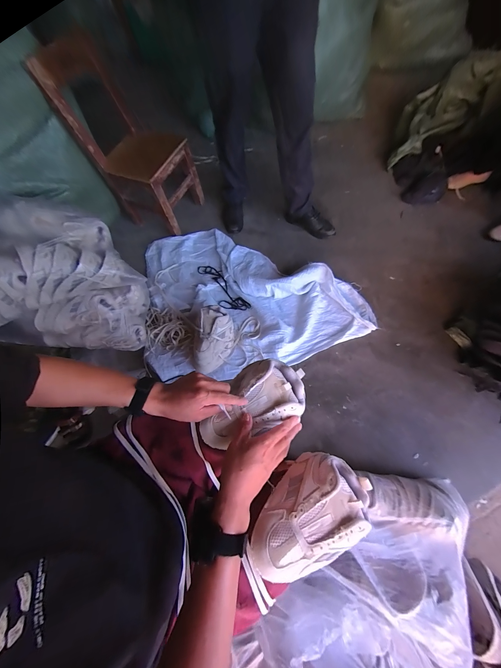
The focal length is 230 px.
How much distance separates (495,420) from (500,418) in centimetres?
1.9

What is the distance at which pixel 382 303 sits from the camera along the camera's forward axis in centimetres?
100.7

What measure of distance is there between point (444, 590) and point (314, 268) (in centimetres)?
100.0

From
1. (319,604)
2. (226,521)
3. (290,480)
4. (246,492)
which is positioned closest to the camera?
(226,521)

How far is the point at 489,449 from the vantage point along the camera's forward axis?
800mm

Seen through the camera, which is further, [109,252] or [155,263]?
[155,263]

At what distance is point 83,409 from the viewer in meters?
0.83

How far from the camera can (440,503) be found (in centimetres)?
61.5

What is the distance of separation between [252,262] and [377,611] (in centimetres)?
113.5

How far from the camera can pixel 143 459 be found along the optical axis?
42.0cm

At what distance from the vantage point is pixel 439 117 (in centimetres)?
106.8

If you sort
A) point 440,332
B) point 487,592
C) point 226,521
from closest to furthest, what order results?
point 226,521 < point 487,592 < point 440,332

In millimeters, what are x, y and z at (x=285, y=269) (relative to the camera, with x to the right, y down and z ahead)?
(177, -324, 1157)

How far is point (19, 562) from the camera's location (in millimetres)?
185

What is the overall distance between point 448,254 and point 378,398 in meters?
0.74

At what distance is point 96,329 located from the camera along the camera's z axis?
32.18 inches

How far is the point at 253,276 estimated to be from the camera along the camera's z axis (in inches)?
39.63

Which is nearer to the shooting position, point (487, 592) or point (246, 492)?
point (246, 492)

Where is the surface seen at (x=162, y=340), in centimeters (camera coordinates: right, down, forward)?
(-35.6, 2.5, 94.6)

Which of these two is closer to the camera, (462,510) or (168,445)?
(168,445)

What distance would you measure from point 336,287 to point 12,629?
104.5 centimetres

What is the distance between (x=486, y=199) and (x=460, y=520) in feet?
4.74

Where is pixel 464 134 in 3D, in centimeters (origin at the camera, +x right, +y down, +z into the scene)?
(101.4, -94.7, 108.0)
